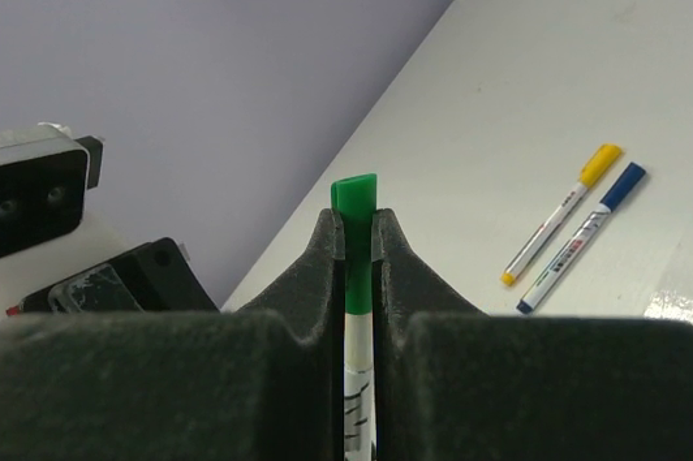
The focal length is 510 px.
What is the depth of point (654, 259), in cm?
32.9
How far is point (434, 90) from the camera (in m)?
0.70
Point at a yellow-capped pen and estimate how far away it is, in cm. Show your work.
Position in the image: (608, 153)
Edges: (501, 281), (614, 146)
Apparent size = √((614 − 501)² + (281 − 146)²) = 176 px
Real size ≈ 13.9 cm
Distance = focal length × real size / apparent size = 510 × 13.9 / 176 = 40.3 cm
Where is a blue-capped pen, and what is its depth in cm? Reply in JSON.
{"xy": [635, 172], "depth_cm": 37.3}
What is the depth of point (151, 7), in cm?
67.5
